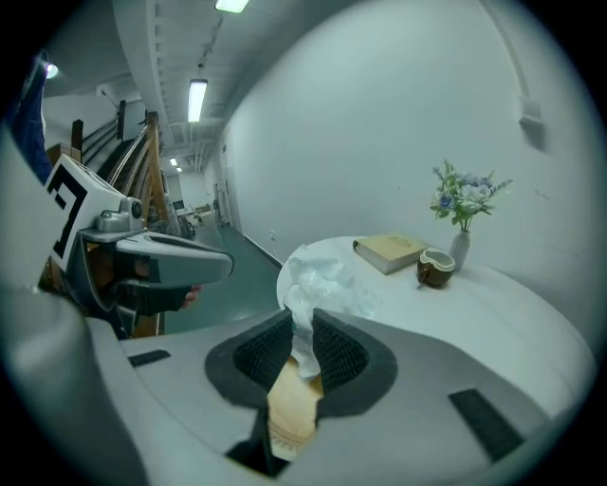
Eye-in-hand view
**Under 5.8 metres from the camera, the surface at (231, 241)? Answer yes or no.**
yes

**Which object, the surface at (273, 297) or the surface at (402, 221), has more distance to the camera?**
the surface at (273, 297)

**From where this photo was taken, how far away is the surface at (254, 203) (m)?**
approx. 1.78 metres

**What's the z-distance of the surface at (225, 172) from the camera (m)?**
approx. 2.65 metres

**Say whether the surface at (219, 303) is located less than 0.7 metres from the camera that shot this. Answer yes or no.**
no

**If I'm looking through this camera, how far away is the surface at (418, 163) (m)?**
approx. 0.43 metres

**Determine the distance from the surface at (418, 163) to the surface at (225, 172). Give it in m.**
approx. 3.26 metres

